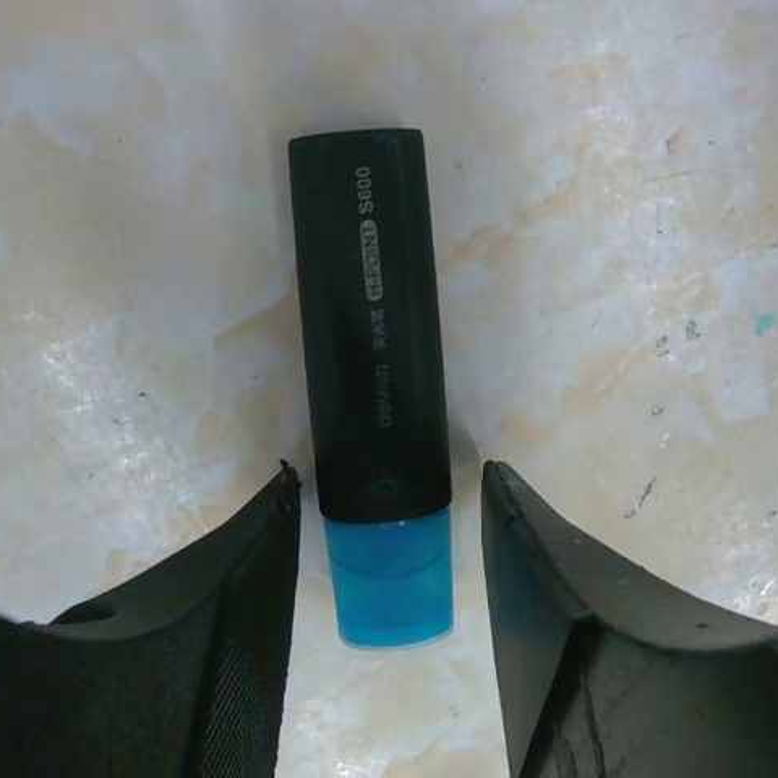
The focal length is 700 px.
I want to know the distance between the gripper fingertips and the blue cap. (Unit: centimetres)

1.7 cm

